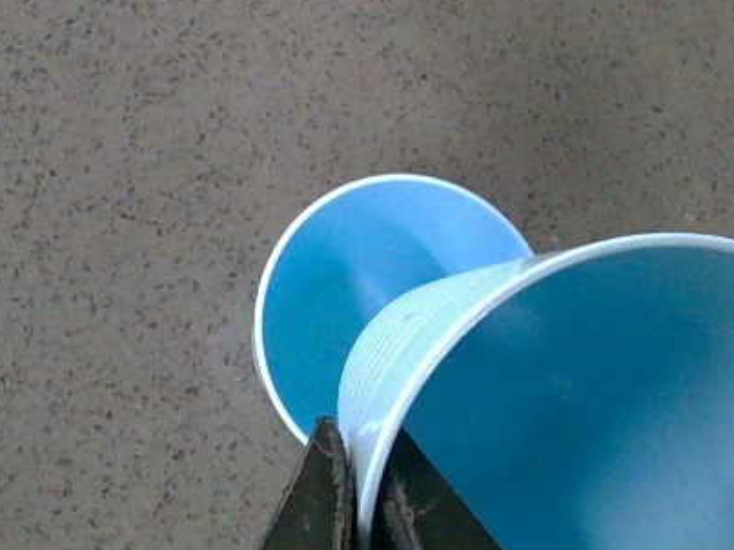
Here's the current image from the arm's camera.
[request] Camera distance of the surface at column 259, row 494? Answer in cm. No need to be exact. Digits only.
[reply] 24
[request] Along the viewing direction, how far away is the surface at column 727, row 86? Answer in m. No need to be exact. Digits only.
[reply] 0.33
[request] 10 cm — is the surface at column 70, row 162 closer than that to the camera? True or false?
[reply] False
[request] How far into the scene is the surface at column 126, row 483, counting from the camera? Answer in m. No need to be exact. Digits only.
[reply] 0.22
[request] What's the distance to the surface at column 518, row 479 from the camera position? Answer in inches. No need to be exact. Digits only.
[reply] 6
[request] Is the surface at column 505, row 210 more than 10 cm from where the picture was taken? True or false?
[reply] True
